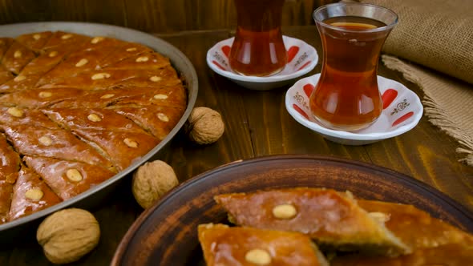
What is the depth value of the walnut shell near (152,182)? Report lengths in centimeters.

43.9

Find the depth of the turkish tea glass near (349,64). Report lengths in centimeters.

49.9

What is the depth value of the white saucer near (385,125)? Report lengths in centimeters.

52.9

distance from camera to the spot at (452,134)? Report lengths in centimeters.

54.0

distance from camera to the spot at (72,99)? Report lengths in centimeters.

53.8

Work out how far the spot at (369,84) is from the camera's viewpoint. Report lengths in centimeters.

50.9

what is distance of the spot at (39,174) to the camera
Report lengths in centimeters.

45.8

